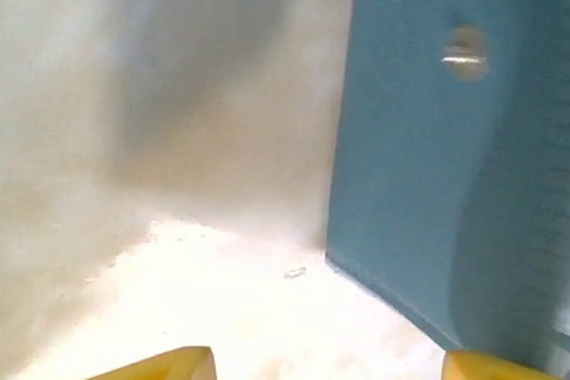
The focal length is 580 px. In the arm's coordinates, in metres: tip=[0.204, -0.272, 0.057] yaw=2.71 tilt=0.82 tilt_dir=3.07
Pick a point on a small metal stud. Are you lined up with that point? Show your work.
Small metal stud: at (462, 55)
Where the gripper would land if it went straight down: (194, 304)
Error right in the picture ≈ 0.033 m
Error up in the picture ≈ 0.052 m
Picture right, in the arm's axes = (cos(yaw), sin(yaw)) = (cos(2.71), sin(2.71)) = (-0.908, 0.418)
Picture up, in the arm's axes = (-sin(yaw), cos(yaw)) = (-0.418, -0.908)
Move = error right × picture right + error up × picture up = 0.033 × (-0.908, 0.418) + 0.052 × (-0.418, -0.908) = (-0.052, -0.033) m
Target = tip + move = (0.204, -0.272) + (-0.052, -0.033) = (0.152, -0.305) m
Length of the move = √((-0.052)² + (-0.033)²) = 0.062 m
Lined up (within 0.02 m)? 0.062 ≥ 0.02, so no
